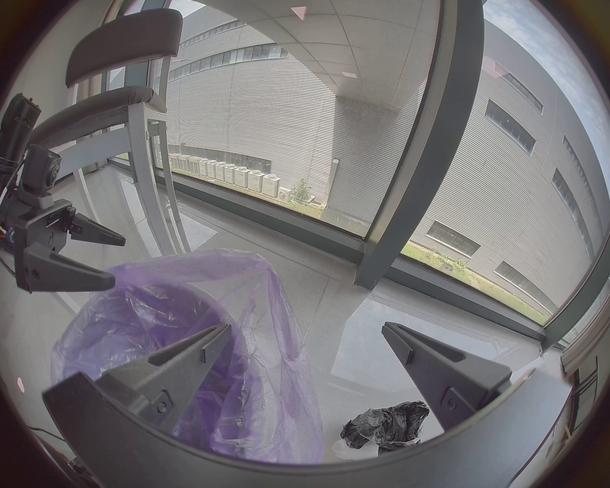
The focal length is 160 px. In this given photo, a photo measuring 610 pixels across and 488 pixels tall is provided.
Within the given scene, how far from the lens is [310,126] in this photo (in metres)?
0.450

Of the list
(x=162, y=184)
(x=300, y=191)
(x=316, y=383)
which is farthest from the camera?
(x=162, y=184)

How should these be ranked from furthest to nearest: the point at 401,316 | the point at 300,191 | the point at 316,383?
the point at 300,191, the point at 401,316, the point at 316,383

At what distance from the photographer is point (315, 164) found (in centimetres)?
51.6

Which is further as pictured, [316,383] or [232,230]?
[232,230]

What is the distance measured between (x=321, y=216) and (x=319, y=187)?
0.109 metres

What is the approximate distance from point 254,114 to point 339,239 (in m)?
0.546

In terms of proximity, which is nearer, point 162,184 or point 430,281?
point 430,281

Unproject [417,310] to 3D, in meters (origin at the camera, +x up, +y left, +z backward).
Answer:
(-0.218, -0.371, -0.455)

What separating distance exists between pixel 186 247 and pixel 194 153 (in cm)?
53.1

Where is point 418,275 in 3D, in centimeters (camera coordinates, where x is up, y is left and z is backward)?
(-10.9, -39.1, -49.4)

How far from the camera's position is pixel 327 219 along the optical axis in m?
0.611

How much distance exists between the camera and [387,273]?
1.719ft

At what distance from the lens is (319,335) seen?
1.193 feet

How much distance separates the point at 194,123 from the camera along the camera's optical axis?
0.572 m

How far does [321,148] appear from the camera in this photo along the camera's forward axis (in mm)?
479

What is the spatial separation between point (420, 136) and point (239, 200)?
64.8 cm

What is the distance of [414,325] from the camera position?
41.2 cm

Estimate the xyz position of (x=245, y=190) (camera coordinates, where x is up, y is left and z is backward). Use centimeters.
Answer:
(23.8, 25.9, -68.1)

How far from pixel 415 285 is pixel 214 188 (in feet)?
3.087

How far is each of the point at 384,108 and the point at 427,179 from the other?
25.2 centimetres

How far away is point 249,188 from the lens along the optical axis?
0.668 metres

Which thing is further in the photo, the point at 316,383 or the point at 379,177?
the point at 379,177
